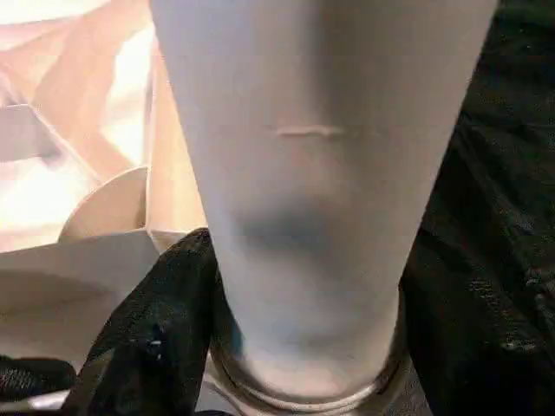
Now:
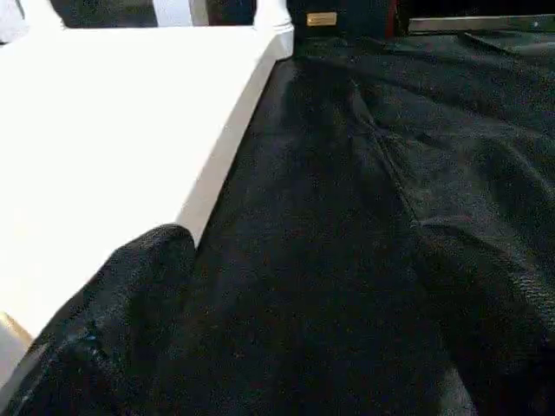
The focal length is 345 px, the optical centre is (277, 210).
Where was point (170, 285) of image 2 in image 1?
on the gripper
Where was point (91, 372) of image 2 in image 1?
on the gripper
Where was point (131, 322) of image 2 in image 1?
on the gripper
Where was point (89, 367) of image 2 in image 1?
on the gripper
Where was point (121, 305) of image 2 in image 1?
on the gripper
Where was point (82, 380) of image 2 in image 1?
on the gripper
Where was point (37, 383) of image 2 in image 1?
on the gripper
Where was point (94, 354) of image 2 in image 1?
on the gripper
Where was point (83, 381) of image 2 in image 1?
on the gripper
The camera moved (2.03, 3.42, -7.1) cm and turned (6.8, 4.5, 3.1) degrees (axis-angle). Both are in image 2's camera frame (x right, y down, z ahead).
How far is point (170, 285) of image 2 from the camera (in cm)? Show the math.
In image 1: it moves with the camera, so can't triangulate
Depth by eye ≈ 8.2 cm
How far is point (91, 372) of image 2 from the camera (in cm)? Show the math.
In image 1: it moves with the camera, so can't triangulate
Depth by eye ≈ 5.8 cm
